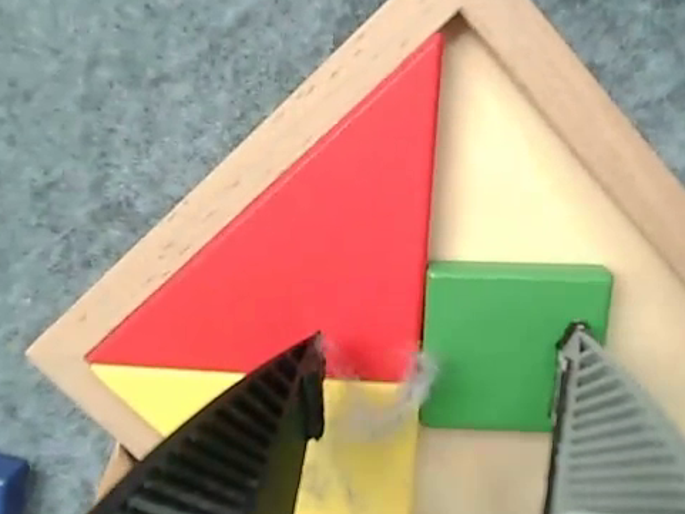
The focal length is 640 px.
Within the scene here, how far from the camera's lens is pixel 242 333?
5.04 inches

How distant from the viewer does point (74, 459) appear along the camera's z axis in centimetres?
15.1

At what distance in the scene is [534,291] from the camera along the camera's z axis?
0.392 ft

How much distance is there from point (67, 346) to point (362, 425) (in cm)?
6.2

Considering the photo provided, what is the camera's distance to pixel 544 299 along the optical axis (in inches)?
4.72

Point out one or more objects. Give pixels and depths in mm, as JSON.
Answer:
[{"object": "large red triangle", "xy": [311, 239], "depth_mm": 121}, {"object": "green square", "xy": [510, 338], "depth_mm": 123}, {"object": "square wooden tray", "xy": [574, 96], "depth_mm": 111}, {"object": "yellow triangle", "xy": [348, 503], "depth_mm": 137}]

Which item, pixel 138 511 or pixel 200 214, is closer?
pixel 138 511

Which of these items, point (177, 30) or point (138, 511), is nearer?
point (138, 511)

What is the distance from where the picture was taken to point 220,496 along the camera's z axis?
0.292ft

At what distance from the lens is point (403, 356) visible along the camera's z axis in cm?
12.6

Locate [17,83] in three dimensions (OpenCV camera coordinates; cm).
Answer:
(-6.3, -3.4, 12.8)

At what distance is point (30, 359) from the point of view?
0.442ft

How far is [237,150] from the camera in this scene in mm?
119

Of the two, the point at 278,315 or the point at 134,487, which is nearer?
the point at 134,487

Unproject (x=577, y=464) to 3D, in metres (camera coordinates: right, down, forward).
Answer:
(0.032, 0.028, 0.086)

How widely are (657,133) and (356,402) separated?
77mm

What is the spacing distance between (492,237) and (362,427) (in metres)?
0.046

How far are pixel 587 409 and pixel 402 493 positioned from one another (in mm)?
53
